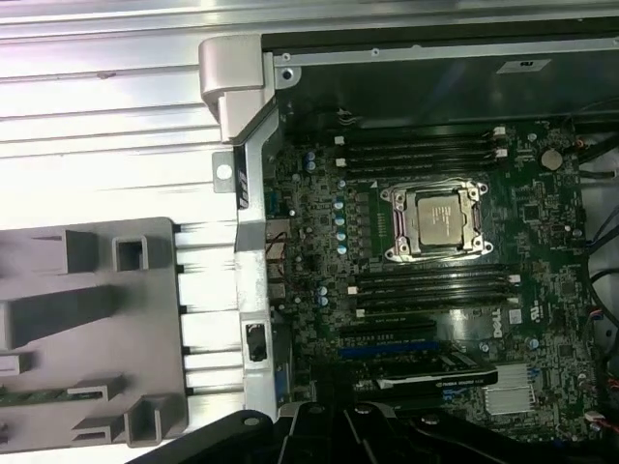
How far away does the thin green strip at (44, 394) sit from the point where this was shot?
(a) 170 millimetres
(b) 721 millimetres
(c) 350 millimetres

(c)

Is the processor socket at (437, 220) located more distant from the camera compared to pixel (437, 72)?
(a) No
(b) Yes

(b)

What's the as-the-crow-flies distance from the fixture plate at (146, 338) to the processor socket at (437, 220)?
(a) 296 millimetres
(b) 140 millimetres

(a)

